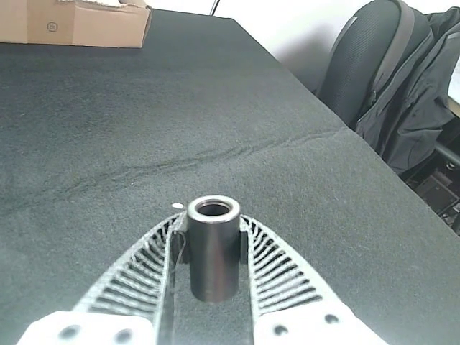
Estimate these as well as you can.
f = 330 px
Could you tell me how long the upright sleeve at [214, 252] is in the real world?
1) 2.6 centimeters
2) 4.1 centimeters
=> 2)
What's the minimum gripper opening that fits around the upright sleeve at [214, 252]?
=> 2.0 centimeters
distance camera the upright sleeve at [214, 252]
1) 11.9 centimeters
2) 6.0 centimeters
=> 1)
